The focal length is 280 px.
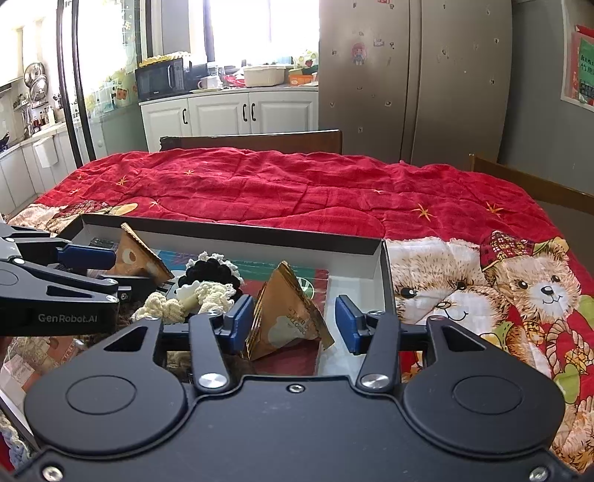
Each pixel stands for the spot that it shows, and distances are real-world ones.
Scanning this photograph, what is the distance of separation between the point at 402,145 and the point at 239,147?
84.7 centimetres

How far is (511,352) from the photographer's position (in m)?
0.14

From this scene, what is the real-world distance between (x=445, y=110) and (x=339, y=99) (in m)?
0.49

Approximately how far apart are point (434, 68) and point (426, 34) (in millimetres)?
163

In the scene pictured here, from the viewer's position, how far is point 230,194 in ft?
1.15

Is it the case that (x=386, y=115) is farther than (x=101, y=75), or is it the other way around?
(x=101, y=75)

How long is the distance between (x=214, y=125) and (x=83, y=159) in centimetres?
96.2

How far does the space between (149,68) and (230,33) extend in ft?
2.26

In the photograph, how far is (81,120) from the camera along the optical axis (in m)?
1.29

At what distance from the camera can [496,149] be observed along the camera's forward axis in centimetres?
103.3

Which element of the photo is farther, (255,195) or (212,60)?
(212,60)

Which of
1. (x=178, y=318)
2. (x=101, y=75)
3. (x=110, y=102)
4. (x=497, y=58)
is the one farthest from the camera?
(x=110, y=102)

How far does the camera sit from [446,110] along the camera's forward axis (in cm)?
101.4

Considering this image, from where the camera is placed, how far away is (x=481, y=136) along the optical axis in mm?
1025

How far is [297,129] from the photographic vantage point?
5.194 feet

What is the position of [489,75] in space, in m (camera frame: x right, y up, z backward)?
(0.872, 0.711, -0.857)

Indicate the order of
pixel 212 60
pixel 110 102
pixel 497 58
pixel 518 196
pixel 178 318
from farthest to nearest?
pixel 212 60 > pixel 110 102 > pixel 497 58 > pixel 518 196 > pixel 178 318

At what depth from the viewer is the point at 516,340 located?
15.3 cm

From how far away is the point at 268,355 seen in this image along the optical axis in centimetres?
15.7

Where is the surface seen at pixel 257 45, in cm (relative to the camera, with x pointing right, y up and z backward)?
(-28.6, 141.9, -172.5)

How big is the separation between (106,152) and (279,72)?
4.542 ft

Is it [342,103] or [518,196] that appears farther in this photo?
[342,103]

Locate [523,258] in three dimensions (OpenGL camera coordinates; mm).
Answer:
(248, -27, -224)
